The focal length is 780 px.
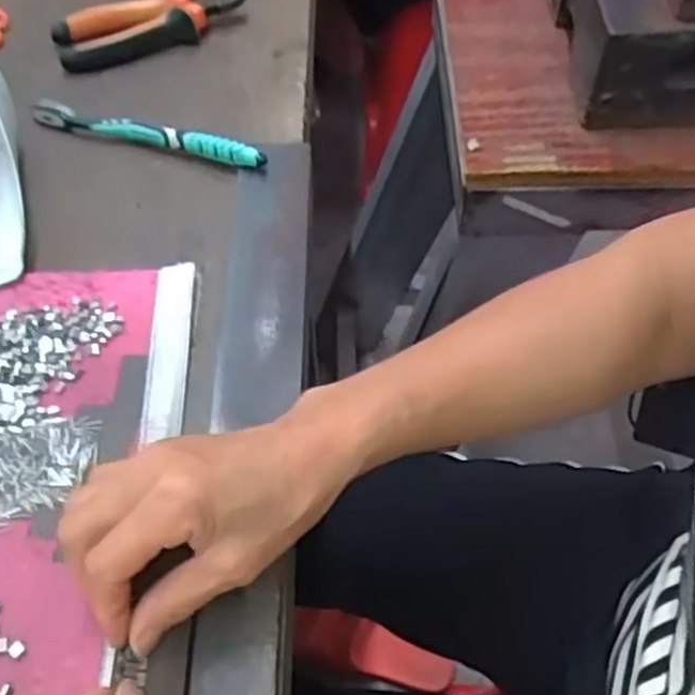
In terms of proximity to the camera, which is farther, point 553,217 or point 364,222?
point 364,222

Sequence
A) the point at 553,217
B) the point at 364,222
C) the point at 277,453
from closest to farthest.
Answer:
the point at 277,453, the point at 553,217, the point at 364,222

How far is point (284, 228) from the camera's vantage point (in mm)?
504

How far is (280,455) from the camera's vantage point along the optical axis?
327 mm

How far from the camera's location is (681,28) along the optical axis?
568mm

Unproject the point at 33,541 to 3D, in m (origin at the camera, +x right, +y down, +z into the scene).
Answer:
(-0.157, 0.097, 0.378)

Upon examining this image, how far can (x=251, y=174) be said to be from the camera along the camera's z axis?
21.36 inches

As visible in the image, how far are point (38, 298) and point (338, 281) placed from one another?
26.78 inches

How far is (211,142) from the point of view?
545 millimetres

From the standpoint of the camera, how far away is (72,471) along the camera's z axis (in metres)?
0.40

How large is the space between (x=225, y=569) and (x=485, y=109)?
45.6 cm

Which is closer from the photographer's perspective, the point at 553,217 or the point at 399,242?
the point at 553,217

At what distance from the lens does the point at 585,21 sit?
61.9cm

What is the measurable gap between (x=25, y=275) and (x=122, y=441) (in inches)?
5.45

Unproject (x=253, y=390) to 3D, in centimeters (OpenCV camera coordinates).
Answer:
(-5.4, 2.5, 43.9)

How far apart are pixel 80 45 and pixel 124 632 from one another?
47.7 centimetres

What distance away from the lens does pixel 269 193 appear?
52.5 centimetres

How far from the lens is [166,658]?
338 mm

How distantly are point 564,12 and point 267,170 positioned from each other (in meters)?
0.32

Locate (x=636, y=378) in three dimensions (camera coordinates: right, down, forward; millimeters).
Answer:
(150, 17, 414)

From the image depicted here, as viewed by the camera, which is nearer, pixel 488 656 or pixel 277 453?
pixel 277 453

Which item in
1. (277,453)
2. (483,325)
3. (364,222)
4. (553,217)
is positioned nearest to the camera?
(277,453)

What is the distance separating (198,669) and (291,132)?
1.255 ft
